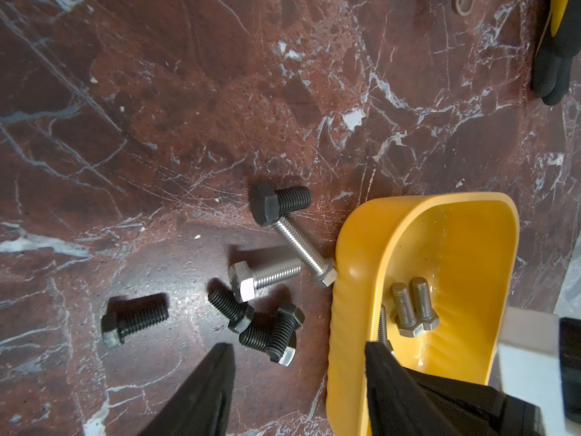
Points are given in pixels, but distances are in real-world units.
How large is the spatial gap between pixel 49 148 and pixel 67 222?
0.116 ft

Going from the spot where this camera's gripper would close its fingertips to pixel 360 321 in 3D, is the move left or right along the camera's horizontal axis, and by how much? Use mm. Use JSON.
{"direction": "right", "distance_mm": 44}

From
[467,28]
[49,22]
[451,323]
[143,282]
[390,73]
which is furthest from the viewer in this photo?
[451,323]

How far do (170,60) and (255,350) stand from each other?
19.4 cm

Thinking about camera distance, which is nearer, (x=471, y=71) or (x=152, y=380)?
(x=152, y=380)

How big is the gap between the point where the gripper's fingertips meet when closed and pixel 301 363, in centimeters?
14.3

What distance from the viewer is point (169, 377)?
0.172 m

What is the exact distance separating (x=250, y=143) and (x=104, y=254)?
104 mm

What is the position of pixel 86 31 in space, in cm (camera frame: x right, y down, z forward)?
(-9.8, -8.4, 12.1)

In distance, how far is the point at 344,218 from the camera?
0.679 ft

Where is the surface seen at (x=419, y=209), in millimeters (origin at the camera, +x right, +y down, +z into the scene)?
(78, -5, 145)

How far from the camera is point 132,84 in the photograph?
132mm

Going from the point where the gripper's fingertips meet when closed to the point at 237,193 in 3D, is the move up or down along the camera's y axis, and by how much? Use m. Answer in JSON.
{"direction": "up", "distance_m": 0.065}

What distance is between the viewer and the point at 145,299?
6.14 inches

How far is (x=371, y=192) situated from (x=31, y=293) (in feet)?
0.753

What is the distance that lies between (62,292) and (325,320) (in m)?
0.184

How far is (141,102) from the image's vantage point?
0.135 metres

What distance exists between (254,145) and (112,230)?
0.095 metres

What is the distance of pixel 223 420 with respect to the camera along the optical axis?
8.6 cm

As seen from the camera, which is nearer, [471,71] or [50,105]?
[50,105]

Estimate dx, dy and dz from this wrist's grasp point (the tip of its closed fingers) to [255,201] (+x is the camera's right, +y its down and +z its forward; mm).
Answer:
(-26, -60, 64)

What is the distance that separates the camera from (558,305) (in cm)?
49.4

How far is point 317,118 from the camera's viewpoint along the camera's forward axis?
17.8cm

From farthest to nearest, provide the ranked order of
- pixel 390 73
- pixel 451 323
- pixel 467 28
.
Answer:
pixel 451 323, pixel 467 28, pixel 390 73

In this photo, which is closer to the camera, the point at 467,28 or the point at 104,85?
the point at 104,85

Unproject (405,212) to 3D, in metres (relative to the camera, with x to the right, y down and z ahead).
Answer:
(0.070, -0.003, 0.146)

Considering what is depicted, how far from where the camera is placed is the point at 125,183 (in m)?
0.139
